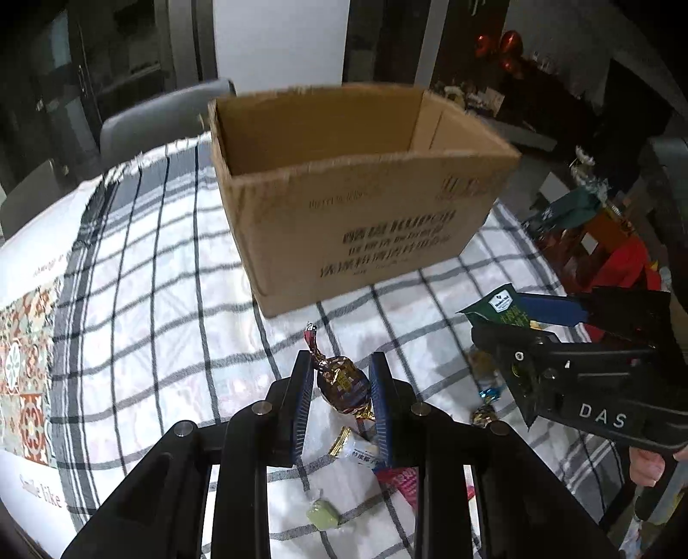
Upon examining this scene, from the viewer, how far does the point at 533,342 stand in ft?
0.322

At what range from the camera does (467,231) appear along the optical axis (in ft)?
0.807

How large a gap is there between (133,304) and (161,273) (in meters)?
0.050

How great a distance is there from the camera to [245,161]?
0.234 m

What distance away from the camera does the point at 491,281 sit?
0.930ft

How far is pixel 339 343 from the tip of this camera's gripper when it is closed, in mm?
102

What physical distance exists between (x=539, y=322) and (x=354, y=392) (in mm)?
135

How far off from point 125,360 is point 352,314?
0.241m

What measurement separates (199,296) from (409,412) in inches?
9.38

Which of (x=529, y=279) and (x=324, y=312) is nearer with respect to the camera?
(x=324, y=312)

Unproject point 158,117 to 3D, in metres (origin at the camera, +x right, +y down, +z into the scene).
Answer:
(-0.416, -0.399, 0.392)

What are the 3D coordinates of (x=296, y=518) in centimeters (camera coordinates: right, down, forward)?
(-3.4, 17.8, 14.9)

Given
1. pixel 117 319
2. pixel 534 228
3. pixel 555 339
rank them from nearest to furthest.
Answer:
pixel 555 339 → pixel 117 319 → pixel 534 228

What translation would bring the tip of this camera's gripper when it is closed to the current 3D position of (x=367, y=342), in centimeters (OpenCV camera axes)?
(2.4, 1.0, 10.4)

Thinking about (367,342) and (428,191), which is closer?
(428,191)

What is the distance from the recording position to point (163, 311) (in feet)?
0.758

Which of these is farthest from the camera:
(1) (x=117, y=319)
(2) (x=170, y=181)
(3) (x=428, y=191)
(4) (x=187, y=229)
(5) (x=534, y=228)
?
(5) (x=534, y=228)

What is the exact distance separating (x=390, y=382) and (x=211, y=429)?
0.214 ft

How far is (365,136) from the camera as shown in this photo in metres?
0.266

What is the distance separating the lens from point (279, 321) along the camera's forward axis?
9.38 inches

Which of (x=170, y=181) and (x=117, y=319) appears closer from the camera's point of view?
(x=117, y=319)

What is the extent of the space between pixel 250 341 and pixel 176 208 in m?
0.240

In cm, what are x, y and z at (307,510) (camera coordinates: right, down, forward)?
(-2.6, 16.9, 15.2)

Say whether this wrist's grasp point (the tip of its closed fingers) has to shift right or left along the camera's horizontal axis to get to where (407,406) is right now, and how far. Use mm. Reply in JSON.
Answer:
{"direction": "right", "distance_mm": 23}

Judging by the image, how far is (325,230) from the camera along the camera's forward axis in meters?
0.161

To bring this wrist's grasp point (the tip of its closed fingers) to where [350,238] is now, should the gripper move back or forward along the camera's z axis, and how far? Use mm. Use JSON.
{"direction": "forward", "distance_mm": 48}

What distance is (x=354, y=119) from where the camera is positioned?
0.786 ft
